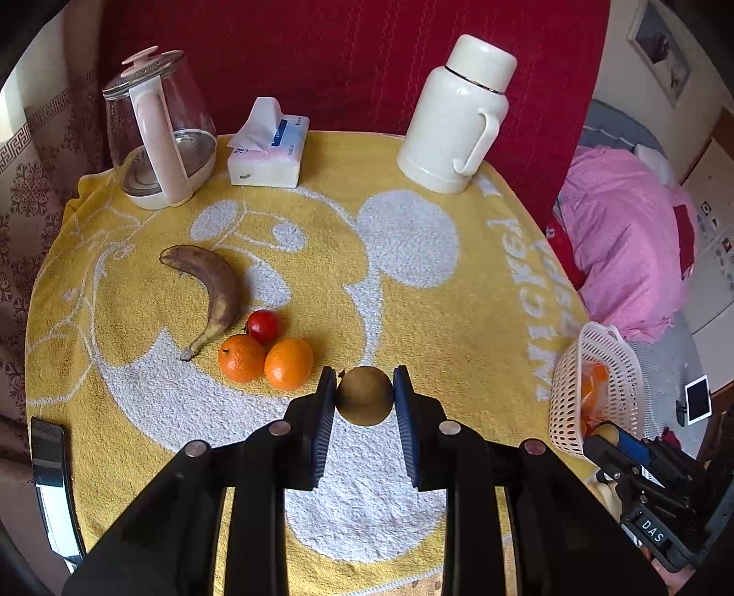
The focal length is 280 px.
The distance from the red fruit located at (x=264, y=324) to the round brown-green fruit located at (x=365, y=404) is 14.7 cm.
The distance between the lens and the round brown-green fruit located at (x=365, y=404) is 11.4 cm.
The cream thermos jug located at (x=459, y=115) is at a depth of 28.9 cm.
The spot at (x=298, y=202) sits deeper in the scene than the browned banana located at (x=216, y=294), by 9.7 cm.
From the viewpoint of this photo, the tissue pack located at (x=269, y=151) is 29.8 cm away.
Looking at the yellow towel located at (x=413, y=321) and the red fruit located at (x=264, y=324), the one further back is the yellow towel.
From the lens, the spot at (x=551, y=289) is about 35.4 cm away.
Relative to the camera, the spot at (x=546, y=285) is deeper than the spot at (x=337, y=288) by 6.9 cm.
